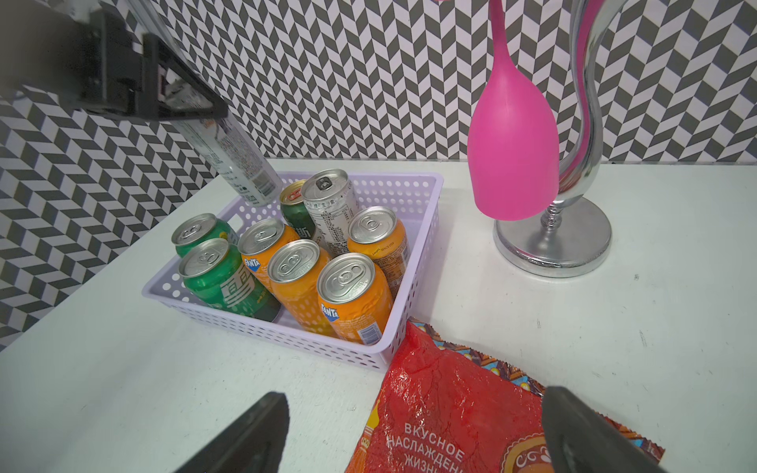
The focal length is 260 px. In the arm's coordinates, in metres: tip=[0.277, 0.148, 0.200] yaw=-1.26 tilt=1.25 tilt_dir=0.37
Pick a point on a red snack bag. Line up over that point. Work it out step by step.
Red snack bag: pixel (450, 409)
Going straight down, the gripper lands: below the image
Offset right in the image ≈ 0.017 m
Offset up in the image ≈ 0.036 m
Image right, in the arm's axes = (cos(yaw), sin(yaw)) = (cos(-1.26), sin(-1.26)) = (0.306, -0.952)
Image up, in the arm's axes = (-sin(yaw), cos(yaw)) = (0.952, 0.306)
Move = offset right * image right + offset up * image up = 0.017 * (0.306, -0.952) + 0.036 * (0.952, 0.306) = (0.039, -0.005) m
New position = tip + move = (0.277, 0.148) + (0.039, -0.005) = (0.316, 0.143) m
Length of the move = sqrt(0.039^2 + (-0.005)^2) = 0.039 m
Lined up before the move (within 0.02 m)? 0.039 >= 0.02, so no
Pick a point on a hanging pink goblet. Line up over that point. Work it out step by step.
Hanging pink goblet: pixel (511, 156)
Going straight down, the gripper lands: below the image
Offset right in the image ≈ 0.088 m
Offset up in the image ≈ 0.170 m
Image right, in the arm's axes = (cos(yaw), sin(yaw)) = (cos(-1.26), sin(-1.26)) = (0.306, -0.952)
Image up, in the arm's axes = (-sin(yaw), cos(yaw)) = (0.952, 0.306)
Move = offset right * image right + offset up * image up = 0.088 * (0.306, -0.952) + 0.170 * (0.952, 0.306) = (0.189, -0.032) m
New position = tip + move = (0.277, 0.148) + (0.189, -0.032) = (0.466, 0.116) m
Length of the move = sqrt(0.189^2 + (-0.032)^2) = 0.192 m
Lined up before the move (within 0.02 m)? 0.192 >= 0.02, so no
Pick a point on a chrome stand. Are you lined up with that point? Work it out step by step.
Chrome stand: pixel (553, 241)
Going straight down, the gripper lands: below the image
Offset right in the image ≈ 0.171 m
Offset up in the image ≈ 0.212 m
Image right, in the arm's axes = (cos(yaw), sin(yaw)) = (cos(-1.26), sin(-1.26)) = (0.306, -0.952)
Image up, in the arm's axes = (-sin(yaw), cos(yaw)) = (0.952, 0.306)
Move = offset right * image right + offset up * image up = 0.171 * (0.306, -0.952) + 0.212 * (0.952, 0.306) = (0.254, -0.098) m
New position = tip + move = (0.277, 0.148) + (0.254, -0.098) = (0.531, 0.050) m
Length of the move = sqrt(0.254^2 + (-0.098)^2) = 0.272 m
Lined up (within 0.02 m)? 0.272 >= 0.02, so no
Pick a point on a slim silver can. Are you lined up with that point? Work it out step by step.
Slim silver can: pixel (331, 205)
Going straight down, the gripper lands: below the image
Offset right in the image ≈ -0.084 m
Offset up in the image ≈ 0.198 m
Image right, in the arm's axes = (cos(yaw), sin(yaw)) = (cos(-1.26), sin(-1.26)) = (0.306, -0.952)
Image up, in the arm's axes = (-sin(yaw), cos(yaw)) = (0.952, 0.306)
Move = offset right * image right + offset up * image up = -0.084 * (0.306, -0.952) + 0.198 * (0.952, 0.306) = (0.163, 0.141) m
New position = tip + move = (0.277, 0.148) + (0.163, 0.141) = (0.440, 0.289) m
Length of the move = sqrt(0.163^2 + 0.141^2) = 0.216 m
Lined up (within 0.02 m)? 0.216 >= 0.02, so no
